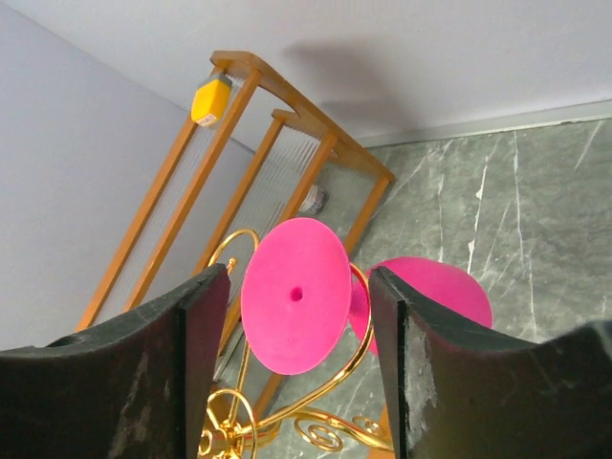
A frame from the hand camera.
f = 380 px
| depth at point x=265, y=76 | 15.7 inches. |
| Distance (point x=572, y=224, point x=584, y=163) | 3.0 inches. |
| proximity winner point x=29, y=339 vs point x=572, y=224 | Point x=572, y=224. |
| point x=191, y=32 observed depth | 20.4 inches. |
